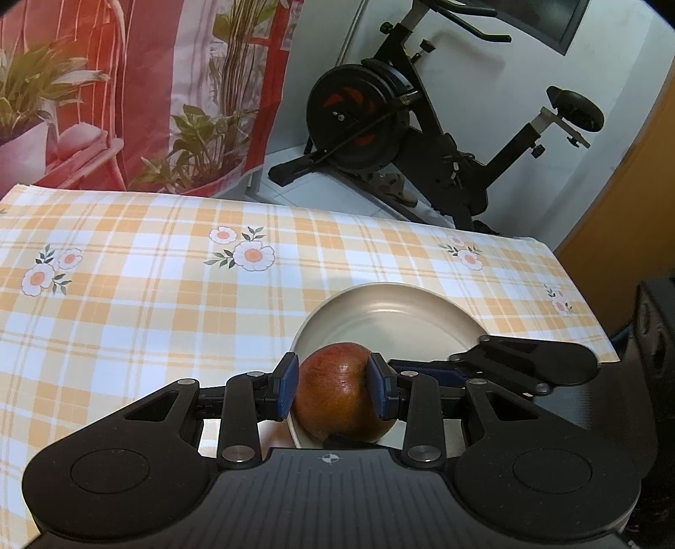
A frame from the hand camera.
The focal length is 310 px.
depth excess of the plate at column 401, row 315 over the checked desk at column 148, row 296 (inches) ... 1.8
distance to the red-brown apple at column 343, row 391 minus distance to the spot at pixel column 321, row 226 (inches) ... -7.6
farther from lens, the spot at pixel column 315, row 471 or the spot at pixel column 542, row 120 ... spot at pixel column 542, row 120
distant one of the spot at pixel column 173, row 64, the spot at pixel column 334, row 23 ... spot at pixel column 334, row 23
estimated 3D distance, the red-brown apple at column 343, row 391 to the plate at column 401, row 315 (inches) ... 5.3
